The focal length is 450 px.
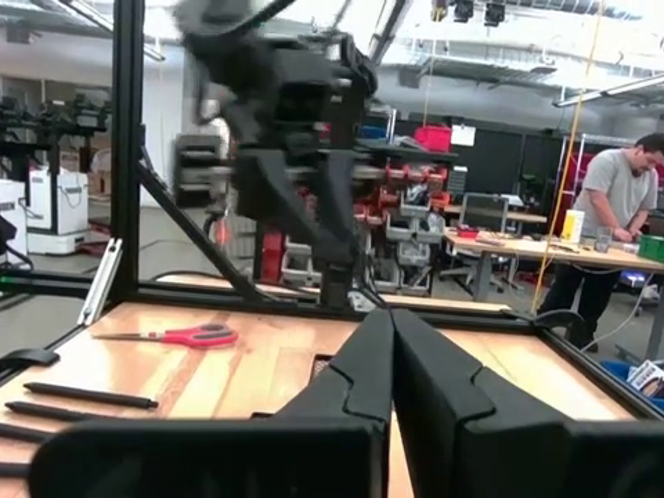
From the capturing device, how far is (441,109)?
4943mm

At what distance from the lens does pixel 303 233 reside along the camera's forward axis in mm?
320

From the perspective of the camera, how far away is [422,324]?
93 mm

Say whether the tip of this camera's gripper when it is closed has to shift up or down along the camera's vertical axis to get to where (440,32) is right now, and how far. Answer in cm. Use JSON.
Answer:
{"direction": "up", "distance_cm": 225.6}

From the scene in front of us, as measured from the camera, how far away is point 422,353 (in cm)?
7.8

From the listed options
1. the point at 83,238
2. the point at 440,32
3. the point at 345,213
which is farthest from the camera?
the point at 440,32

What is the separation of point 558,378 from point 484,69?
493.9 centimetres

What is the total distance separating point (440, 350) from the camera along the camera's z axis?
7.8cm

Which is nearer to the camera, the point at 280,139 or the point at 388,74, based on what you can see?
the point at 280,139

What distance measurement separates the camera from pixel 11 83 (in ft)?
15.614

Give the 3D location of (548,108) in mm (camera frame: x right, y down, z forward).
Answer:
(2416, -1566, 4901)

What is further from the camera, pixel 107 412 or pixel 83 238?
pixel 83 238

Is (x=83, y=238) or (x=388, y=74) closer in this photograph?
(x=83, y=238)

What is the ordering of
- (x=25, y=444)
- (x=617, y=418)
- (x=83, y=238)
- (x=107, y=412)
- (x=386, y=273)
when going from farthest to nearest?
1. (x=83, y=238)
2. (x=386, y=273)
3. (x=617, y=418)
4. (x=107, y=412)
5. (x=25, y=444)

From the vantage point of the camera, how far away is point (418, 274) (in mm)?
2582

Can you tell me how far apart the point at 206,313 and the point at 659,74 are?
18.724 ft

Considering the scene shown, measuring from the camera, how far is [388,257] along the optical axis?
2576mm

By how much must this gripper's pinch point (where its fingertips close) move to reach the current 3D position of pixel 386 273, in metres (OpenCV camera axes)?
(0.305, 0.121, 2.476)

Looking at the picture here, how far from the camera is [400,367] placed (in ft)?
0.278

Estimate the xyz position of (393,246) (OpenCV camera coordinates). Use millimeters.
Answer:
(354, -12, 2556)

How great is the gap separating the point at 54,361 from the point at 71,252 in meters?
3.745

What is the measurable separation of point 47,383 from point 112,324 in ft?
0.593

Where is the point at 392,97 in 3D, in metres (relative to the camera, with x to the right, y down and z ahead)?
(0.670, -1.679, 4.938)

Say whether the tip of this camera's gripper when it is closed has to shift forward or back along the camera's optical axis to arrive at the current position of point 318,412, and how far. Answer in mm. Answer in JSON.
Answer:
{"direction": "back", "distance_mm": 50}

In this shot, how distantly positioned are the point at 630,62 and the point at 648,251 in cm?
308.3

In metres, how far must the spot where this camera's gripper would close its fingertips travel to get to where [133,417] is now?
0.421

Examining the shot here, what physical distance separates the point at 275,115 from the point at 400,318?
0.923 ft
